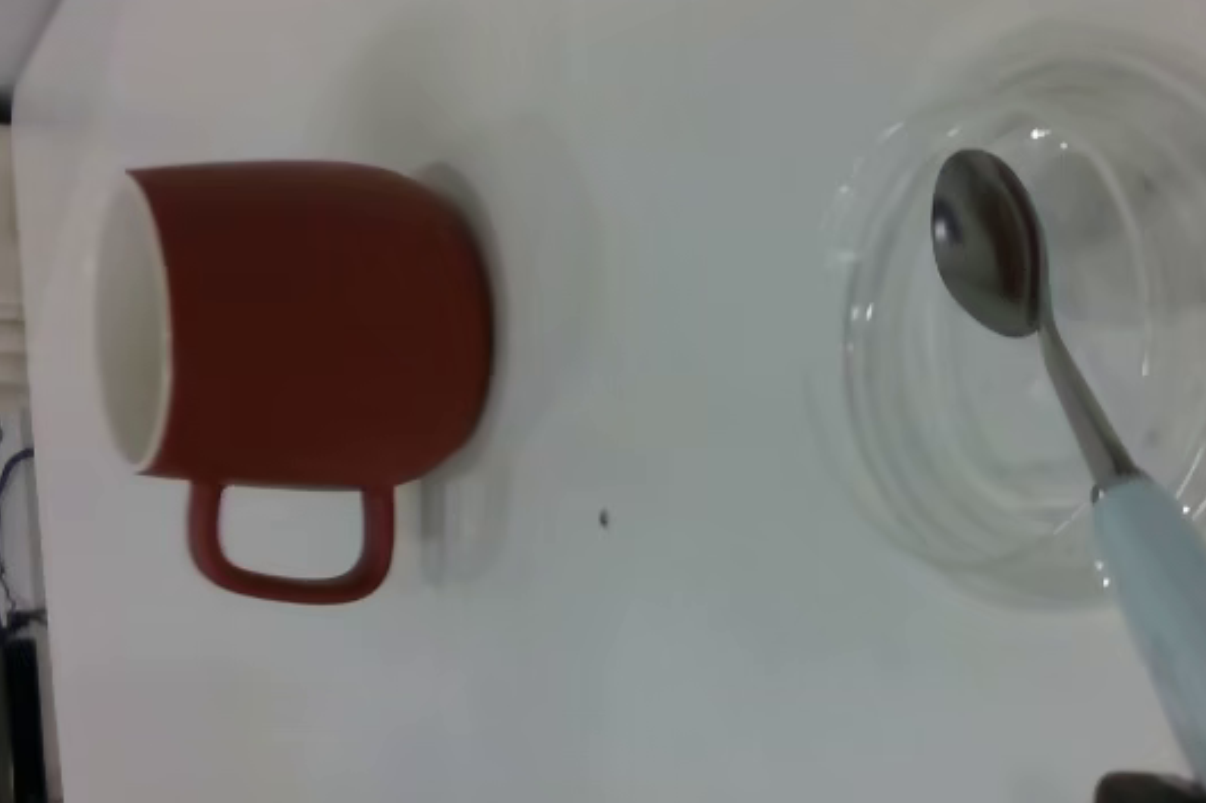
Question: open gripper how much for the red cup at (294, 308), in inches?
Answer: approximately 4.3 in

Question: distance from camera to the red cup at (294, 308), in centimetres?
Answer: approximately 35.0 cm

